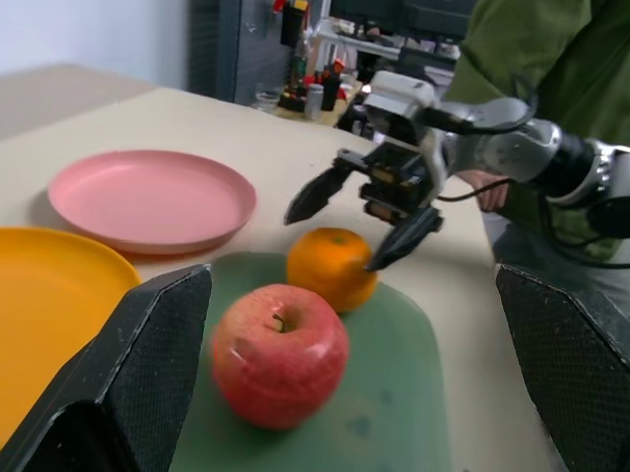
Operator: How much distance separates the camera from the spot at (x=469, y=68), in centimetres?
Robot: 67.8
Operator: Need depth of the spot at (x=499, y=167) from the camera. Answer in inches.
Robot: 14.3
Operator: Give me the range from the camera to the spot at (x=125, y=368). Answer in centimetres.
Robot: 6.0
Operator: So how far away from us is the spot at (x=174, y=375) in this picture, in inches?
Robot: 3.0
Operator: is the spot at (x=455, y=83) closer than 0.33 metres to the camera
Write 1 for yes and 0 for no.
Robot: 0
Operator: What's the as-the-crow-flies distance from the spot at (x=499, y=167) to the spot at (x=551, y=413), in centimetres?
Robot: 32.5
